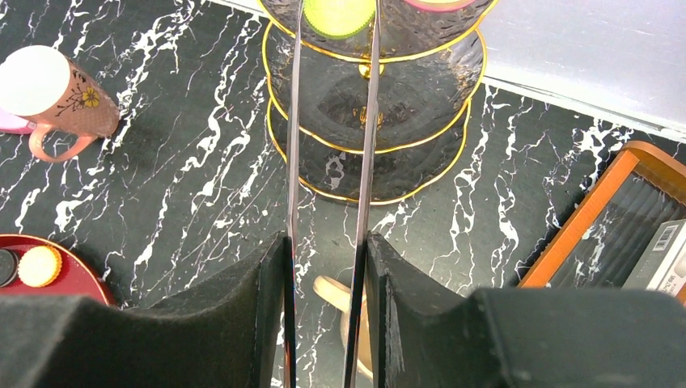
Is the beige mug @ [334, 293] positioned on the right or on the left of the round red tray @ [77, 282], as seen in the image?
right
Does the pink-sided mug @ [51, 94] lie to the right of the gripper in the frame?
no
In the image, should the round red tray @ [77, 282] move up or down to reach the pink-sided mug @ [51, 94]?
up
